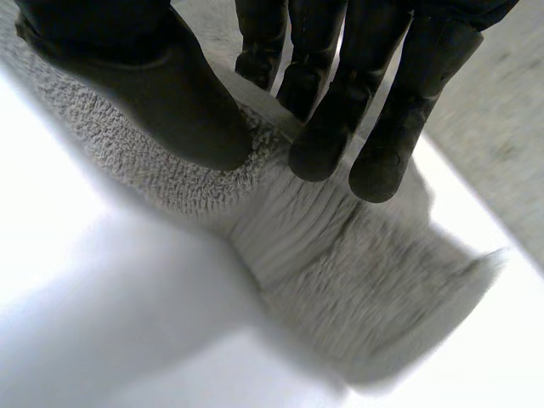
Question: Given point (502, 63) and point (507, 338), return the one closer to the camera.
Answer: point (507, 338)

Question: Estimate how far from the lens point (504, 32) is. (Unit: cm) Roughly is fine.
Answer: approx. 48 centimetres

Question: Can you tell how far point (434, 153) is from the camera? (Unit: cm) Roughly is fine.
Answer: approx. 55 centimetres

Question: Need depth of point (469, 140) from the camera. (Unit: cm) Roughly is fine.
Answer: approx. 53 centimetres

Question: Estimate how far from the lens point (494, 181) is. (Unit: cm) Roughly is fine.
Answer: approx. 52 centimetres

